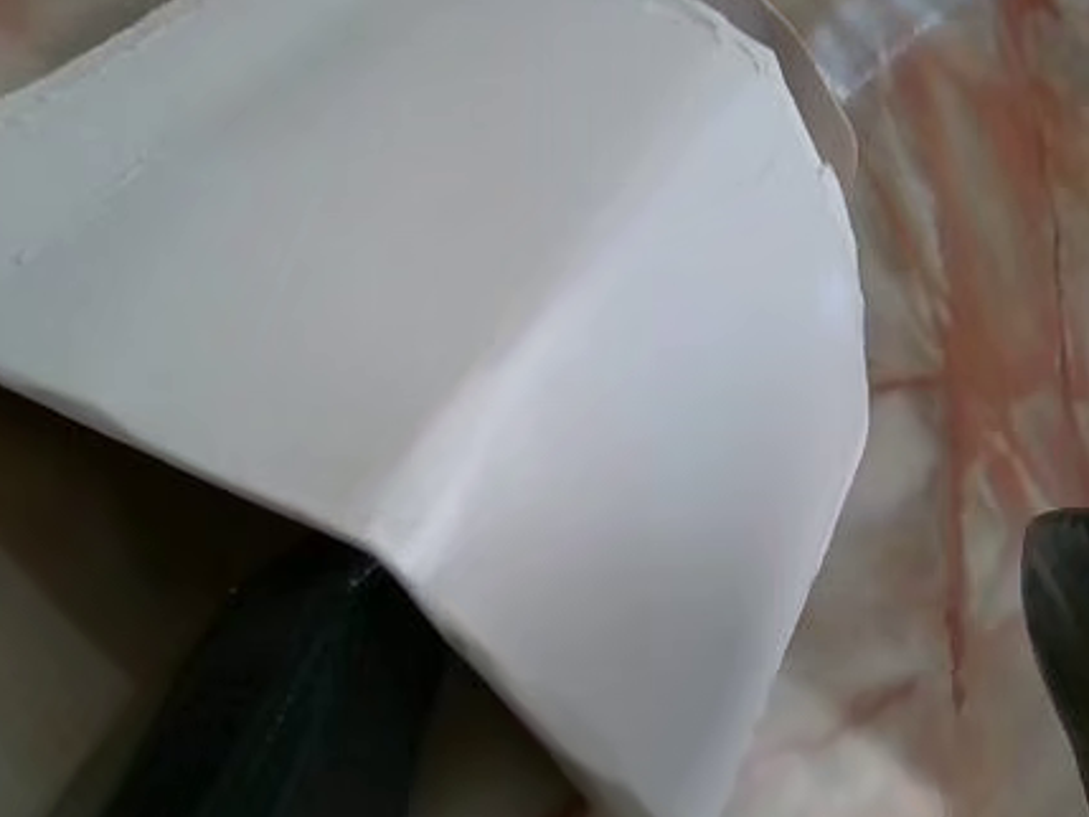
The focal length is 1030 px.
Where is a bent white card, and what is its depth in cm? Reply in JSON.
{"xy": [478, 341], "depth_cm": 9.0}
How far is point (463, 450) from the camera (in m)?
0.09
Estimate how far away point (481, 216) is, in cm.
9.8
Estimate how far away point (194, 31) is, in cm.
11.1
